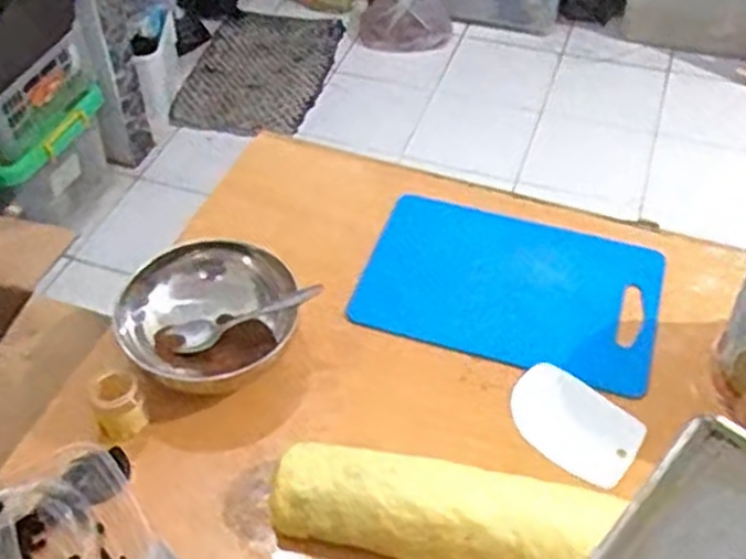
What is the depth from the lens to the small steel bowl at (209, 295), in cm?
82.0
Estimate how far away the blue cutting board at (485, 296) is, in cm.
90.1
